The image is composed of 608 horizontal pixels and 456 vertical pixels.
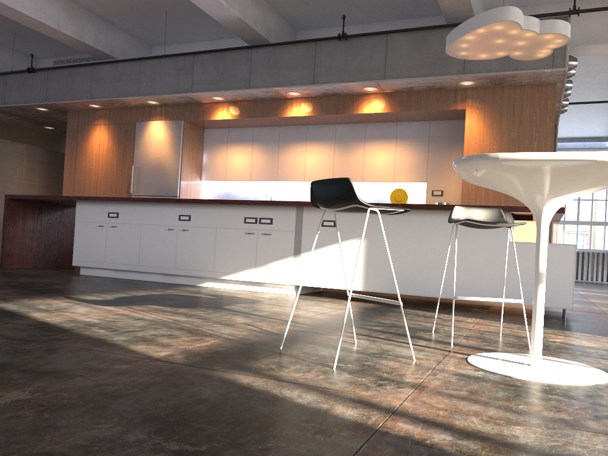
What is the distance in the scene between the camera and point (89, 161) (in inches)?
365

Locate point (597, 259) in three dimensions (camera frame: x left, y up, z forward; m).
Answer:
(-7.37, -0.53, 14.30)

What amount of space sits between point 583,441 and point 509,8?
14.1ft

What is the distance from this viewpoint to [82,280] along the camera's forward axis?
573 centimetres

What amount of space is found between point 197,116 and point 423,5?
3828 mm

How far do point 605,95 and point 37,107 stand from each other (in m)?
11.0

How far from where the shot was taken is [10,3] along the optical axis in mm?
6996

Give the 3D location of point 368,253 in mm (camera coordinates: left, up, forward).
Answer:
(-410, -134, 5123)

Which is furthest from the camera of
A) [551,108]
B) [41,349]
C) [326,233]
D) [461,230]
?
[551,108]

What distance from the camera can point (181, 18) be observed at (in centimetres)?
823

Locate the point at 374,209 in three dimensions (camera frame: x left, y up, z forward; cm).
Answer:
(-22, 14, 240)

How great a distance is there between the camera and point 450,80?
262 inches

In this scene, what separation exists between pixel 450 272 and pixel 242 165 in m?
4.91

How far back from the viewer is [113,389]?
5.70ft

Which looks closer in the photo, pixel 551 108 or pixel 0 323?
pixel 0 323

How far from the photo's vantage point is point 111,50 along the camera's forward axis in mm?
8659

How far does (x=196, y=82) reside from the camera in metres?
7.90

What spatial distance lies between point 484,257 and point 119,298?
315 cm

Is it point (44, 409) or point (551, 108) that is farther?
point (551, 108)

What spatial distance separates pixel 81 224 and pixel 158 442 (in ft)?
19.2

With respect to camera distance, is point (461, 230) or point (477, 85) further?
point (477, 85)

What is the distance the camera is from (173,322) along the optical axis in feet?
10.5

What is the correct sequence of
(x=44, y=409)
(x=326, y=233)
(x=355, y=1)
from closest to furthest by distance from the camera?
(x=44, y=409), (x=326, y=233), (x=355, y=1)
